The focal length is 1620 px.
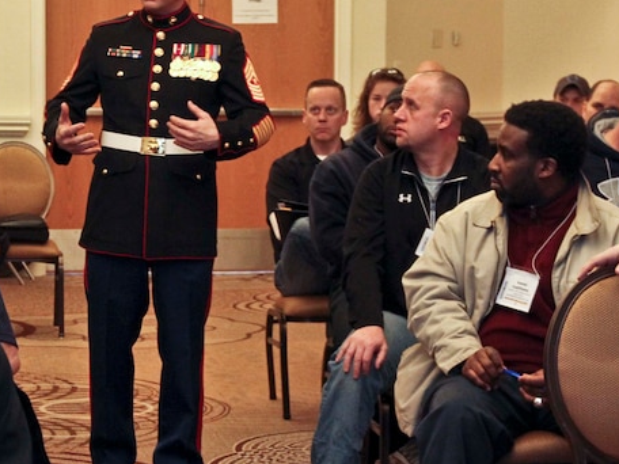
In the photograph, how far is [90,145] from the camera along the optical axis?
18.0 ft

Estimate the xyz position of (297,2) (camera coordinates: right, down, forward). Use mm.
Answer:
(-84, -1616, 11430)

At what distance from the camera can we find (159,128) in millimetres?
5514

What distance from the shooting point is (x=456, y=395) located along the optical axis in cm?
421

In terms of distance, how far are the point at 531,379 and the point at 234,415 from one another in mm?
2746

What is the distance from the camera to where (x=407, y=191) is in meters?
5.09

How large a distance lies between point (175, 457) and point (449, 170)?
4.41ft

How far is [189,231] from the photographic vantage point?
5467 mm

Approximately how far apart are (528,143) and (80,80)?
1.93 meters

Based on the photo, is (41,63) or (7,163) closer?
(7,163)

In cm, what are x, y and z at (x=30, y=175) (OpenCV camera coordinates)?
(-157, -32, 903)

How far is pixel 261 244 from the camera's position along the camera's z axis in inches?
457

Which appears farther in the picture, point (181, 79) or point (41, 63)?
point (41, 63)

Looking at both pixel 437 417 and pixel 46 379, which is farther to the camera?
pixel 46 379

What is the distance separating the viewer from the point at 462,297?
4515 mm

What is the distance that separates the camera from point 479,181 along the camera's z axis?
202 inches

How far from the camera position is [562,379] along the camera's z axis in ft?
12.6

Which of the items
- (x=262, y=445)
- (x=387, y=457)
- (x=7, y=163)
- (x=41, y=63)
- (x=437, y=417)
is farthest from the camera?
(x=41, y=63)

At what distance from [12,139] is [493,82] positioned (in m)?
3.76

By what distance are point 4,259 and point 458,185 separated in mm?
4102

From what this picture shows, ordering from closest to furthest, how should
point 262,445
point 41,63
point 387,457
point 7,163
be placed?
point 387,457 < point 262,445 < point 7,163 < point 41,63

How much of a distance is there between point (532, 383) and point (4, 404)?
1903 millimetres

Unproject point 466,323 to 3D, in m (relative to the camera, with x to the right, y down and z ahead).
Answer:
(0.42, 0.25, 4.40)
